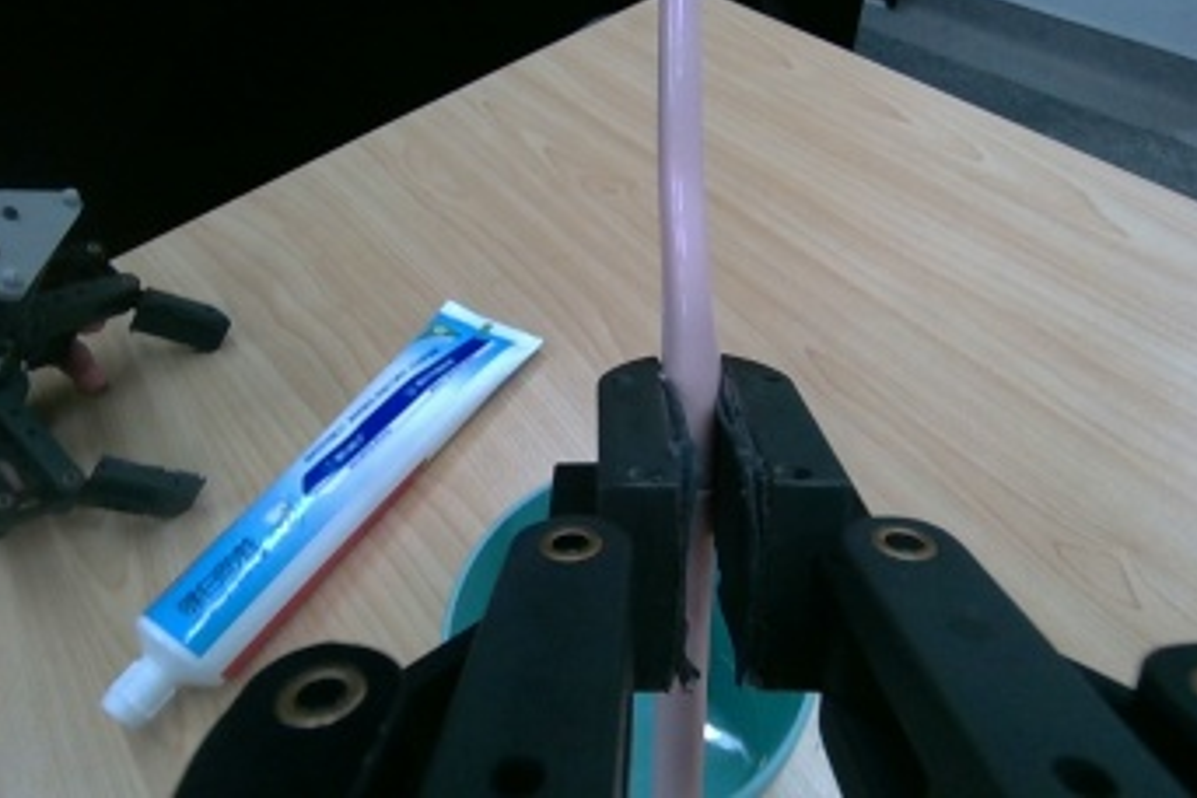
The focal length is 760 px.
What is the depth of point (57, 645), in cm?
29.6
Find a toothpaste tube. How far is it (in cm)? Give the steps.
Location: (211, 614)
Edges: (115, 716), (499, 327)
Size in the image = √((499 - 115)² + (716 - 327)²) = 547 px
True size ≈ 20.6 cm
Depth = focal length × true size / size in the image = 760 × 20.6 / 547 = 28.6 cm
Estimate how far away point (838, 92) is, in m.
0.469
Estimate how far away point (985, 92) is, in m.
1.473
